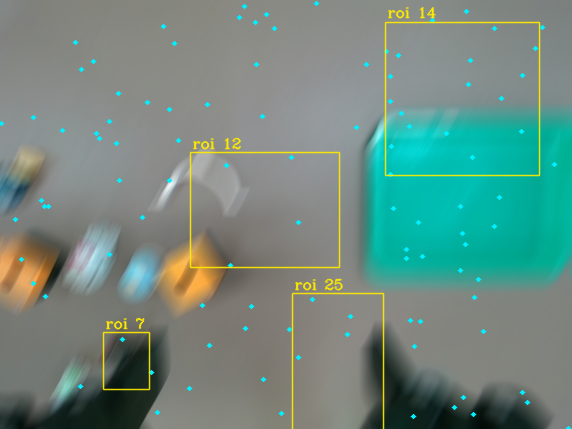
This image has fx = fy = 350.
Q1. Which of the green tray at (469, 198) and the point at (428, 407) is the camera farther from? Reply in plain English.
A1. The green tray at (469, 198) is the more distant one.

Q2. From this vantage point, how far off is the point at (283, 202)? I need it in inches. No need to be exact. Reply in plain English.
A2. Its depth is about 24 inches.

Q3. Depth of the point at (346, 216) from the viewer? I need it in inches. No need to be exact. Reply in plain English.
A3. The camera is 24 inches from the point at (346, 216).

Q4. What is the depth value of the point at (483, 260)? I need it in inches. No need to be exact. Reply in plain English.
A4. I'd say 23 inches.

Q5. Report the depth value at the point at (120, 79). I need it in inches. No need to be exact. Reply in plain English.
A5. Somewhere near 23 inches.

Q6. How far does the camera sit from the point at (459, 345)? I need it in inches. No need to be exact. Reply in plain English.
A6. Around 25 inches.

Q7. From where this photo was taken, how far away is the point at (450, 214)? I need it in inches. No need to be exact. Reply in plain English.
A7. About 23 inches from the camera.

